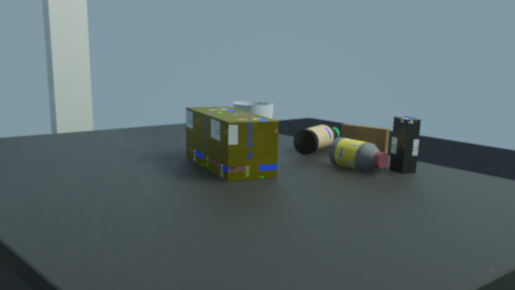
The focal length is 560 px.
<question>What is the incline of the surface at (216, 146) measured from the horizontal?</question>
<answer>90°</answer>
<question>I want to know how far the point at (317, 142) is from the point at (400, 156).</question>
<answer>20.8 centimetres</answer>
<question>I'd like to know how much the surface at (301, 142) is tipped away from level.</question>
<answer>90°</answer>
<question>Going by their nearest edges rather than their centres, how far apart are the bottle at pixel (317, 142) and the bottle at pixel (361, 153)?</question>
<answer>8.7 centimetres</answer>
